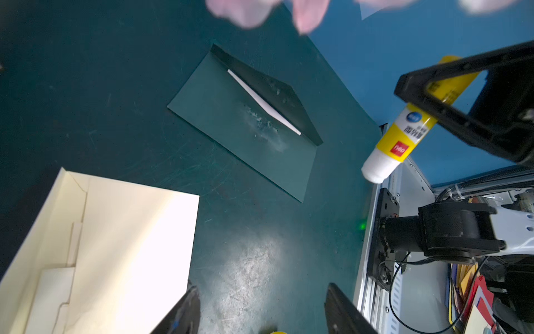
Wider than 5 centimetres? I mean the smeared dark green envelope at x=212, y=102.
yes
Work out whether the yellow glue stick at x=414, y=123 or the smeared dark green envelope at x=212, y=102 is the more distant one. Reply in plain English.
The smeared dark green envelope is the more distant one.
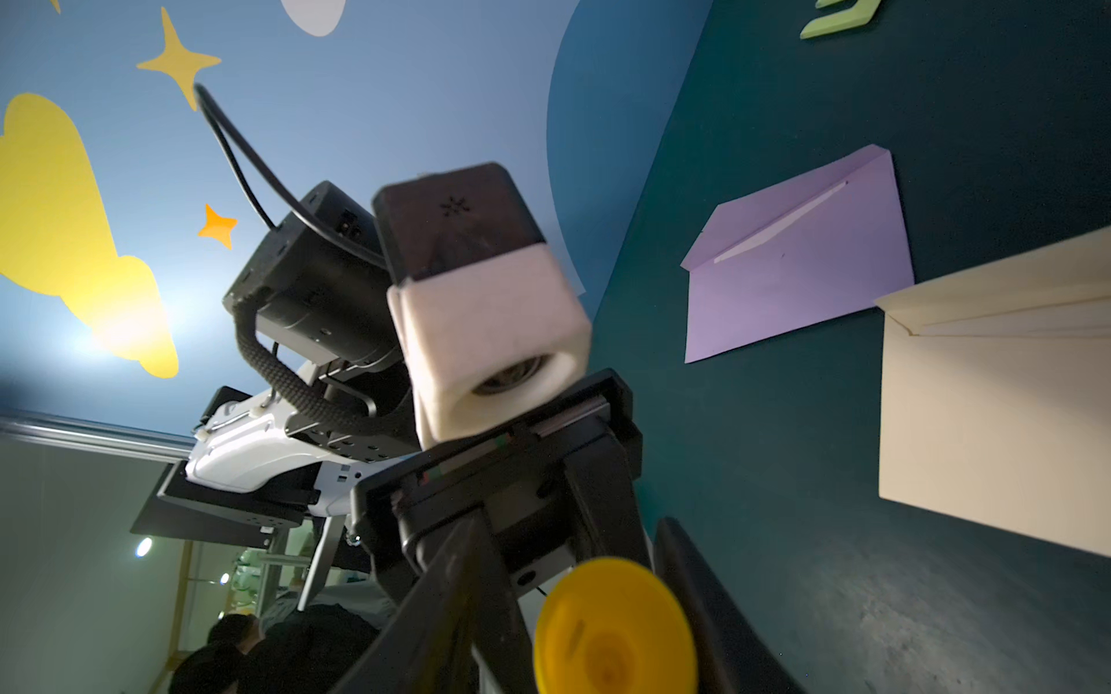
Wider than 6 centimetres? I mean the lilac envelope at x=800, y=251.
yes
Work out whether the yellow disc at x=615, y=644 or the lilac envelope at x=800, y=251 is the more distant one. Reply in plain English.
The lilac envelope is the more distant one.
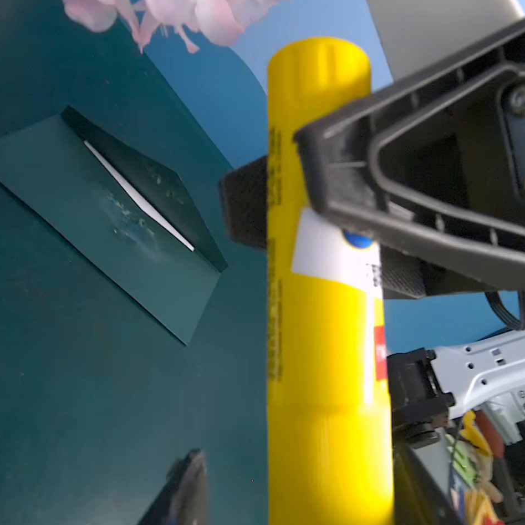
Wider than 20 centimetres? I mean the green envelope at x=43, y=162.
no
